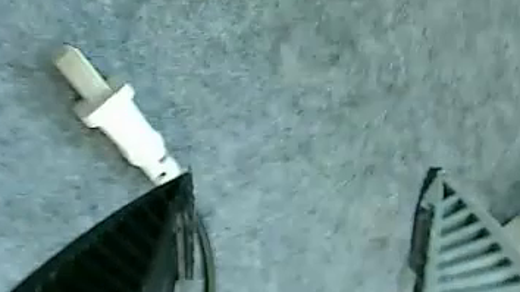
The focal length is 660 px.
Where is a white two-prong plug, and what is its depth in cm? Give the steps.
Location: (107, 112)
Opposite edges: (101, 133), (134, 95)
Span in pixels = √((134 − 101)² + (133 − 95)²) = 50 px
Real span ≈ 1.4 cm
Depth = focal length × real span ÷ span in pixels = 660 × 1.4 ÷ 50 = 18.5 cm
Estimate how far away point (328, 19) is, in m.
0.200
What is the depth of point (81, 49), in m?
0.181
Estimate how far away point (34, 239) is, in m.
0.184
